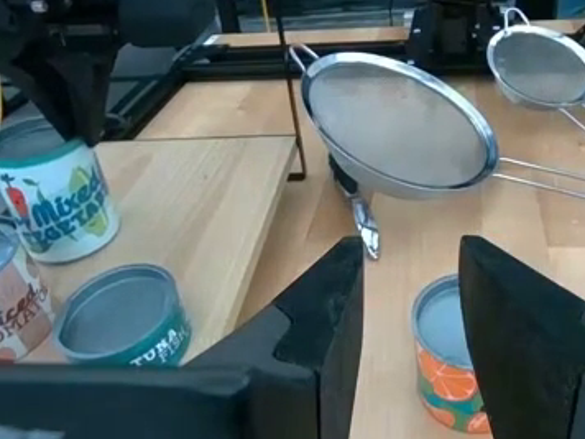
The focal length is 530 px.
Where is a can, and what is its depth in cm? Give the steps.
Pixel: (46, 171)
Opposite edges: (23, 122), (84, 255)
Span in pixels = sqrt((84 - 23)**2 + (255 - 122)**2) = 146 px
Actual span ~ 10.0 cm
Distance = focal length * actual span / span in pixels = 530 * 10.0 / 146 = 36.3 cm
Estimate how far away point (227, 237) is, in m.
0.38
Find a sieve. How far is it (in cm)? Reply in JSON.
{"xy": [405, 132], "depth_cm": 48.4}
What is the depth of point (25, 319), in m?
0.30
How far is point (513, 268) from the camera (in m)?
0.09
